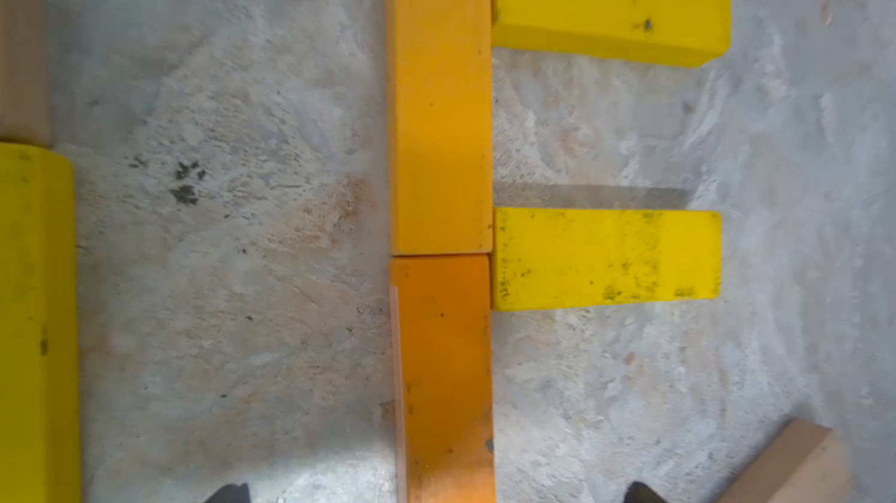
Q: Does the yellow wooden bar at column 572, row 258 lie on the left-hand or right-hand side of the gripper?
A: right
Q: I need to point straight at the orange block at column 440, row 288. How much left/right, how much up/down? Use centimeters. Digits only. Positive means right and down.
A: (0.2, -3.2)
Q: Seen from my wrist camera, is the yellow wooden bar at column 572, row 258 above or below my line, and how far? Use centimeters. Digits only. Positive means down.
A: -3.5
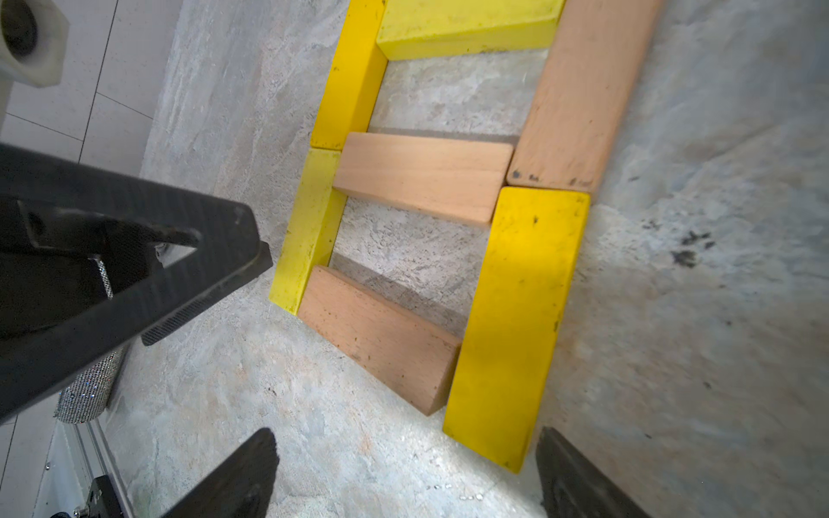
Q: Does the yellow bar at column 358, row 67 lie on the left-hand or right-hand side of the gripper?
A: left
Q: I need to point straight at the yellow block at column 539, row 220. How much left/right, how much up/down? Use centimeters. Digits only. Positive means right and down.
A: (4.8, -5.8)
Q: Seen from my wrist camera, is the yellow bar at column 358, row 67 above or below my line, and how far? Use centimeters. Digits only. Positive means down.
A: -11.1
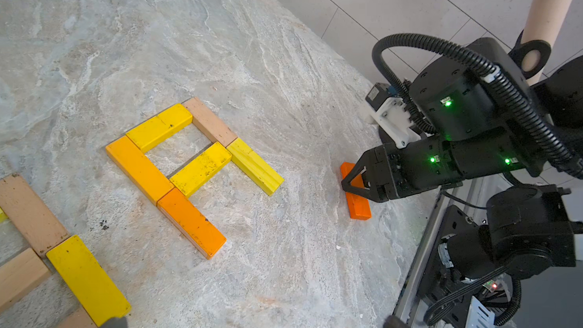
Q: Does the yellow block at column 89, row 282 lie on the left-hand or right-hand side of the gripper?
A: left
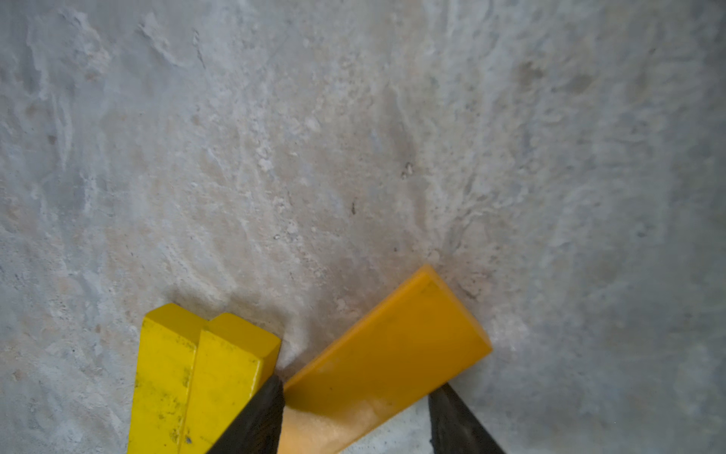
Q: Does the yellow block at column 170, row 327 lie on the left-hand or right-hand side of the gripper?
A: left
